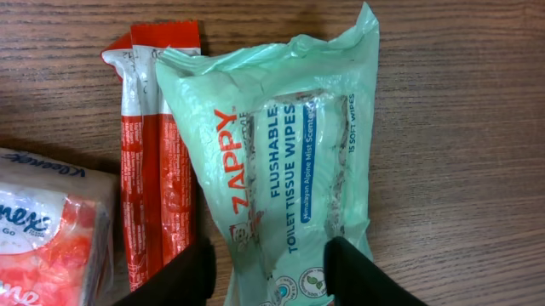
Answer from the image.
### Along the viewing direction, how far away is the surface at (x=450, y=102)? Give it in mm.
138 mm

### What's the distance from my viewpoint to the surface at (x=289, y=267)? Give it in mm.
109 mm

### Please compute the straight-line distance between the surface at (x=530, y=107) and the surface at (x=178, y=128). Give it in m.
0.18 m

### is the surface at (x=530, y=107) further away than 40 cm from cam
No

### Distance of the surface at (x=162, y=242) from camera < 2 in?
No

